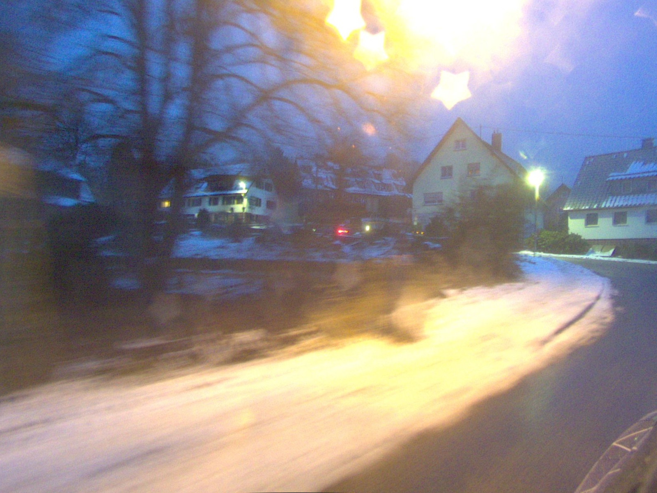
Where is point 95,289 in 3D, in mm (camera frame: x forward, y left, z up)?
(14507, 8638, -1533)

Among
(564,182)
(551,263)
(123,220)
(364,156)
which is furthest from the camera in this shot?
(564,182)

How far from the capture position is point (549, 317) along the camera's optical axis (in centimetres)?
745

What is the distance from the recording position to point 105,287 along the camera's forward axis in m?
14.3

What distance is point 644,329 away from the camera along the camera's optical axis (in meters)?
7.29

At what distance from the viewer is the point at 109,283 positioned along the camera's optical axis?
1514cm

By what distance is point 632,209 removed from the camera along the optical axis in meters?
34.4

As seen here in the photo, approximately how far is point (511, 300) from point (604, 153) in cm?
3870

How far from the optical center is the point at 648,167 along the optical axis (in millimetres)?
34545

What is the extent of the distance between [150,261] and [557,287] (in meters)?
13.3

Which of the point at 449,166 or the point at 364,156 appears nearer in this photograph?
the point at 364,156

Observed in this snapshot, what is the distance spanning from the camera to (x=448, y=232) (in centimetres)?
1406

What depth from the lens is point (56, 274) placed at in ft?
44.9

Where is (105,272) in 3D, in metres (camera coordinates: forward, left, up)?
(14.18, 8.07, -0.93)

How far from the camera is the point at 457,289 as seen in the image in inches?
383

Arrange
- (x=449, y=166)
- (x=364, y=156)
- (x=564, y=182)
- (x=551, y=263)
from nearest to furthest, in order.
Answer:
(x=364, y=156) → (x=551, y=263) → (x=449, y=166) → (x=564, y=182)

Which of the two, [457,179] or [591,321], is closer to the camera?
[591,321]

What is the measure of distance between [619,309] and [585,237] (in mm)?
30213

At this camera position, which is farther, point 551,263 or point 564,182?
point 564,182

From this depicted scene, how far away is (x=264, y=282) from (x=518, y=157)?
42.8 m

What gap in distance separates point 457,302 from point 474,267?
3.61 metres

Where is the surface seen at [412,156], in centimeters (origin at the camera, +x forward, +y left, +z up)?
(1450, -292, 303)

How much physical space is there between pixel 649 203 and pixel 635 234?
8.05ft
